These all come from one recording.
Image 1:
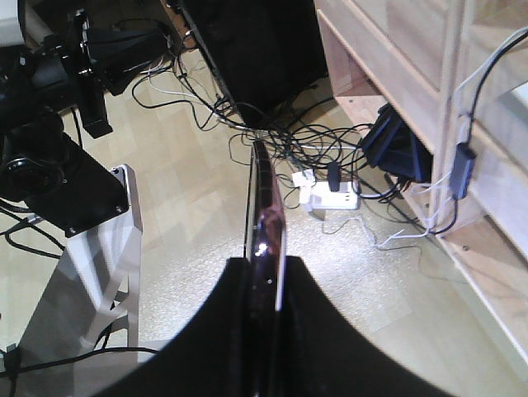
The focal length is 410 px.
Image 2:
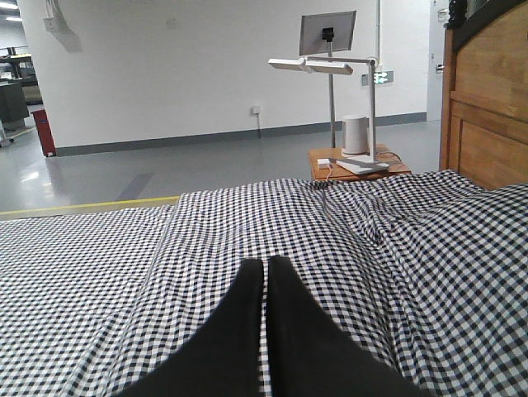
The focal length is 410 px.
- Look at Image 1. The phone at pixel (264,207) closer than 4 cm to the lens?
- no
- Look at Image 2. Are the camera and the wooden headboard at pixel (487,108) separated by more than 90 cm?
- yes
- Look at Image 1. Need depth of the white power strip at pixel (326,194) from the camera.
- The estimated depth of the white power strip at pixel (326,194) from the camera is 131 cm.
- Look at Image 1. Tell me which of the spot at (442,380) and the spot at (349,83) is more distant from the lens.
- Seen from the camera, of the spot at (442,380) and the spot at (349,83) the further one is the spot at (349,83).
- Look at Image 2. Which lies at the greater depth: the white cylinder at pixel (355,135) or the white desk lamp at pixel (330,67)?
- Between the white cylinder at pixel (355,135) and the white desk lamp at pixel (330,67), the one lying at greater depth is the white cylinder.
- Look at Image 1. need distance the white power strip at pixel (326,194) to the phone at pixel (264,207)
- In the real scene, the white power strip at pixel (326,194) and the phone at pixel (264,207) are separated by 122 cm, point to point.
